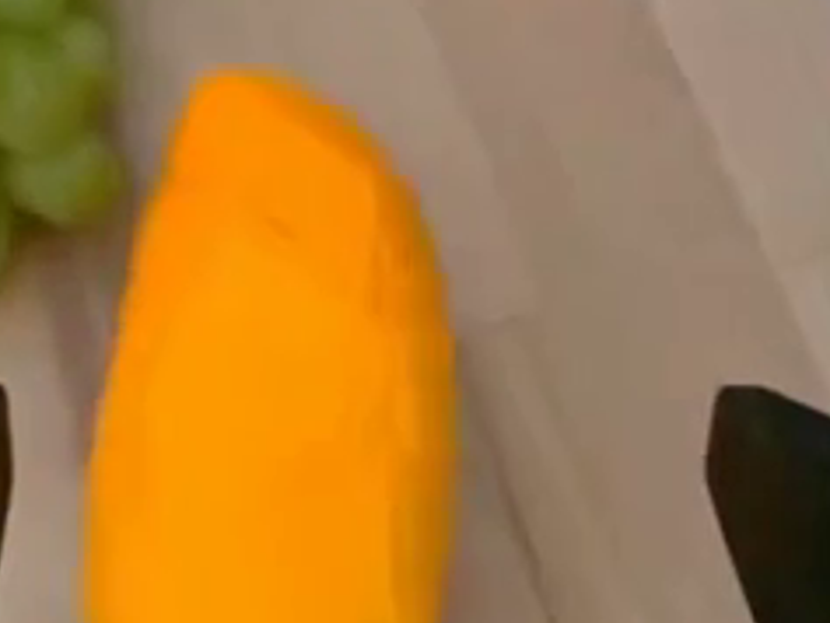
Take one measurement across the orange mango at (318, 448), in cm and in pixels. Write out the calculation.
Real span ≈ 5.4 cm
Edge pixels: (97, 424), (455, 464)
Span in the image = √((455 - 97)² + (464 - 424)²) = 360 px
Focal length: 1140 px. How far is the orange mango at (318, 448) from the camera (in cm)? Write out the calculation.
Depth = focal length · real span / span in the image = 1140 · 5.4 / 360 = 17.1 cm
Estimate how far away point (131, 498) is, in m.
0.16
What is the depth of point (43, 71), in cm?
18.7
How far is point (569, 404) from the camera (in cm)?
21.3
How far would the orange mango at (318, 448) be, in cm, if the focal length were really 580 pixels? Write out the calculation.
Depth = focal length · real span / span in the image = 580 · 5.4 / 360 = 8.7 cm
